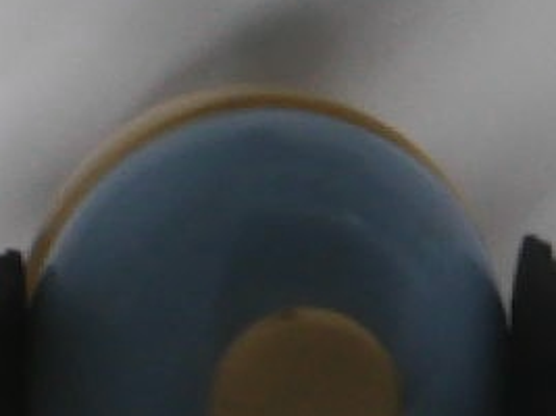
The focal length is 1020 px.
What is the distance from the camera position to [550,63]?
0.18 meters

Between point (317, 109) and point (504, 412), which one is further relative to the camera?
point (317, 109)

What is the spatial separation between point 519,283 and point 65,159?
9.3 centimetres

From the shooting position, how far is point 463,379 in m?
0.11

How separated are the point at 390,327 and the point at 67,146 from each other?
0.09 metres

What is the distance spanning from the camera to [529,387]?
4.35 inches

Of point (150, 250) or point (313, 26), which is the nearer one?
point (150, 250)

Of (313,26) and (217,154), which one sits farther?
(313,26)

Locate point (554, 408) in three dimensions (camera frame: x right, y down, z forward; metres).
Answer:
(0.027, 0.020, 0.105)

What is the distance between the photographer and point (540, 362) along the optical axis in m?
0.11

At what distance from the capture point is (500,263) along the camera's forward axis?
7.38 inches

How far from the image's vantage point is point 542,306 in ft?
0.35

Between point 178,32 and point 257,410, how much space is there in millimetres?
94

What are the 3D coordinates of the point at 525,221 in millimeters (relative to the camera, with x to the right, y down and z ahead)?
(45, 2, 187)

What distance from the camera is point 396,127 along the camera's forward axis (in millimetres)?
184

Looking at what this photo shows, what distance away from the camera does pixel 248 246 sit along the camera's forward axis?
4.11 inches

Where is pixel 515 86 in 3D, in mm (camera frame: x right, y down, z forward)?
(43, -22, 185)

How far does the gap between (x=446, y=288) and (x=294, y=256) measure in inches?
0.68

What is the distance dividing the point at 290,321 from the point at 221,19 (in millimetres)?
90

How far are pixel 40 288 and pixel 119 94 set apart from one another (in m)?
0.07

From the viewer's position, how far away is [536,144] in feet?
0.61
